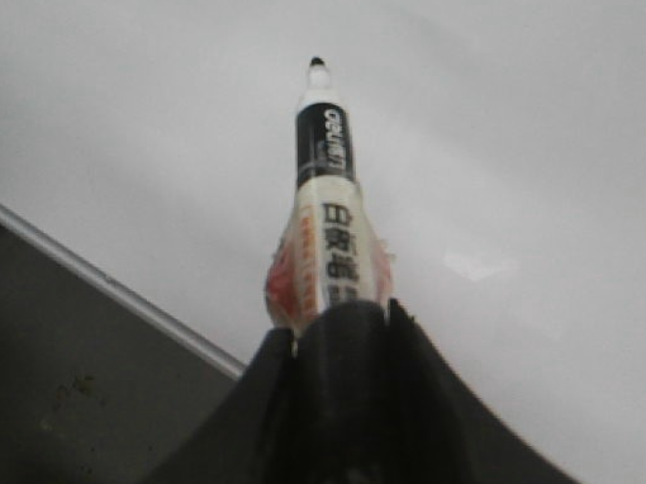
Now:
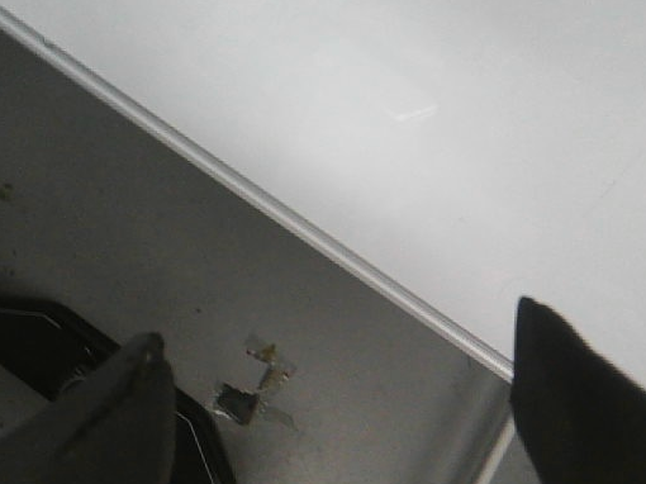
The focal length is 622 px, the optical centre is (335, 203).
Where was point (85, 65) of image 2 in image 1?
[144, 297]
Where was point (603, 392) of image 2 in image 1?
on the gripper
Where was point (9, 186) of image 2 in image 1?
[90, 379]
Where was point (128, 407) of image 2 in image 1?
on the gripper
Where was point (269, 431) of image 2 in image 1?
out of view
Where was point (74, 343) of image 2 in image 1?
out of view
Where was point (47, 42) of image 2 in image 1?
[108, 277]
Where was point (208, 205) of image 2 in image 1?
hidden
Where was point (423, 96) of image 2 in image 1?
[494, 328]
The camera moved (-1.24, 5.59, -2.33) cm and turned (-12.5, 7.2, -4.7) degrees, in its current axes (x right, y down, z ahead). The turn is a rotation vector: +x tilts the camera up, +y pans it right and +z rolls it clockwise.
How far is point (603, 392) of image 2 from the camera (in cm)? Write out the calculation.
Same point in image 1: it moves with the camera, so can't triangulate
Depth ≈ 8.6 cm
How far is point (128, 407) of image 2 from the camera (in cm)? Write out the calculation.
Same point in image 1: it moves with the camera, so can't triangulate
Depth ≈ 9.2 cm
